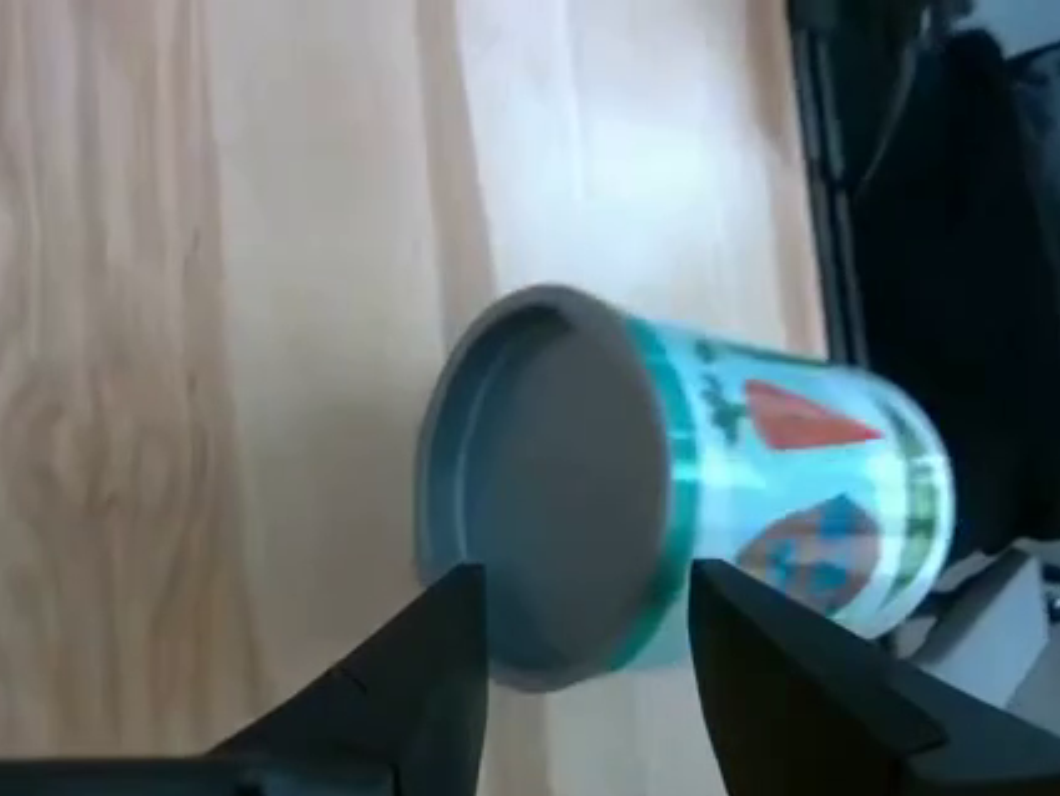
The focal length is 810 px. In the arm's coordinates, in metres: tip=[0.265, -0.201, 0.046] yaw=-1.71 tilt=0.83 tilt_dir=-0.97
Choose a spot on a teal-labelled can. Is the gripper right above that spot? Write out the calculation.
Teal-labelled can: at (707, 475)
Spot straight below the gripper: (589, 599)
Gap right in the image ≈ 0.010 m
Gap up in the image ≈ 0.017 m
Image right, in the arm's axes = (cos(yaw), sin(yaw)) = (cos(-1.71), sin(-1.71)) = (-0.139, -0.990)
Image up, in the arm's axes = (-sin(yaw), cos(yaw)) = (0.990, -0.139)
Move = gap right · image right + gap up · image up = 0.010 · (-0.139, -0.990) + 0.017 · (0.990, -0.139) = (0.015, -0.012) m
Target = tip + move = (0.265, -0.201) + (0.015, -0.012) = (0.280, -0.213) m
Distance to move = √(0.015² + (-0.012)²) = 0.019 m
Lined up (within 0.02 m)? 0.019 < 0.02, so yes
